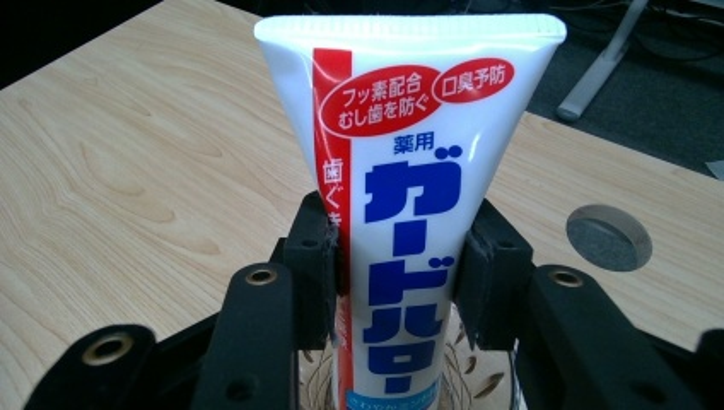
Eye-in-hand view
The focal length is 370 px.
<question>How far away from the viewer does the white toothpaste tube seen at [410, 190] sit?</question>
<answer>About 3.1 in.</answer>
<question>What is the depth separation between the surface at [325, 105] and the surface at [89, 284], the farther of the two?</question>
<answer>About 6.9 in.</answer>
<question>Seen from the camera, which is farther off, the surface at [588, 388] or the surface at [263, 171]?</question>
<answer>The surface at [263, 171].</answer>
